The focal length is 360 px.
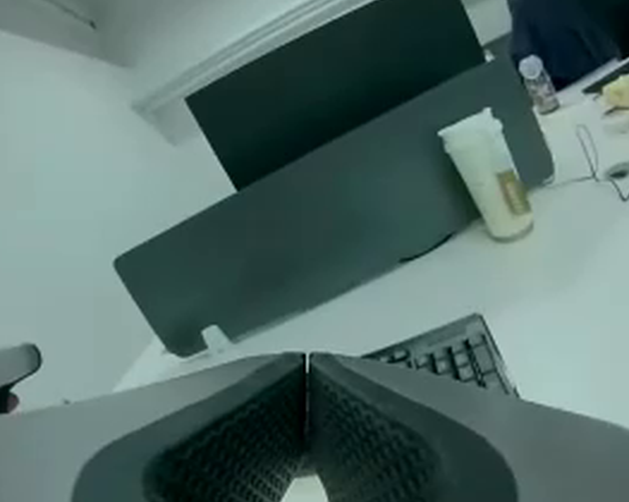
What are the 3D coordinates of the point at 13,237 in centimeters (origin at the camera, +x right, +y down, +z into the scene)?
(-127.3, 0.2, 129.7)

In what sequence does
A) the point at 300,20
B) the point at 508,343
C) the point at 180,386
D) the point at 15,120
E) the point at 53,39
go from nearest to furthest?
the point at 180,386
the point at 508,343
the point at 15,120
the point at 53,39
the point at 300,20

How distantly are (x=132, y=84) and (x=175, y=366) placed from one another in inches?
133.06

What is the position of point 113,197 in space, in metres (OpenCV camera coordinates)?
(-1.299, -0.306, 2.159)

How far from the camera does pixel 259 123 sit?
0.68 metres

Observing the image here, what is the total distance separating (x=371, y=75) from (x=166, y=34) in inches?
128.96

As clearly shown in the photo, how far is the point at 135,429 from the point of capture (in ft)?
0.23

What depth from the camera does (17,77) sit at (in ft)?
5.24

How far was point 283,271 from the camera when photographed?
0.64m

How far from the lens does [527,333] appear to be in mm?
359

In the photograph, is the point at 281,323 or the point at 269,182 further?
the point at 281,323

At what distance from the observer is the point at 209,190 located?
3.59 m

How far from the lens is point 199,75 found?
3.05 m

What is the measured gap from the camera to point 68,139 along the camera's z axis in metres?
1.91

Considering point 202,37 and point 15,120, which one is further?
point 202,37

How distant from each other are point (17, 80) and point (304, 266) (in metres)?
2.17

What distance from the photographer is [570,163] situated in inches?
23.79

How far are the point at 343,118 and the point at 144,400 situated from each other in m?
0.68

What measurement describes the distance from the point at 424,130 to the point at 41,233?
1710 millimetres

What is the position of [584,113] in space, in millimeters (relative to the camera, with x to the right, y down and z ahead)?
(722, -332, 775)

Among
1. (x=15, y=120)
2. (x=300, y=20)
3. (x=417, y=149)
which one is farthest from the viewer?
(x=300, y=20)

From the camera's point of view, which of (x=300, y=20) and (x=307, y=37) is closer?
(x=307, y=37)

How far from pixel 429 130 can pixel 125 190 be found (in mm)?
2329
